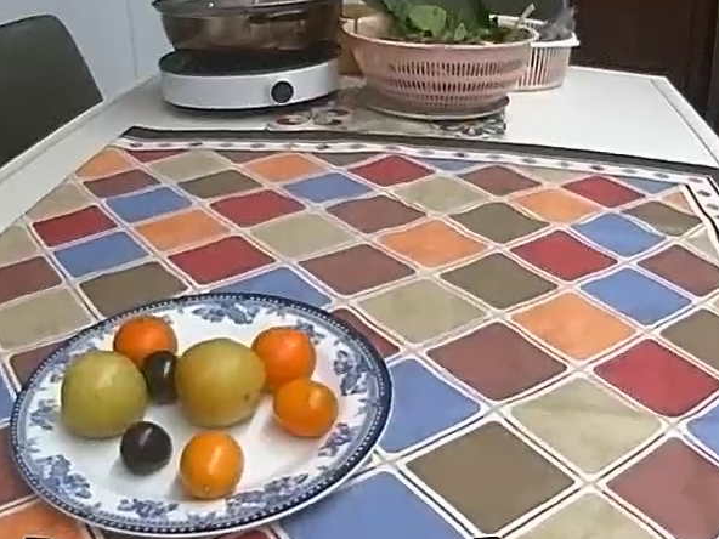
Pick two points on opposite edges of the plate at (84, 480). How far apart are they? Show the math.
True size ~ 21.6 cm
Edges: (10, 449), (389, 383)
Apparent size = sqrt((389 - 10)**2 + (449 - 383)**2) = 385 px
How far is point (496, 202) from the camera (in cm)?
65.8
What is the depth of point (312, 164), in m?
0.762
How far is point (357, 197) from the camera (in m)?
0.680
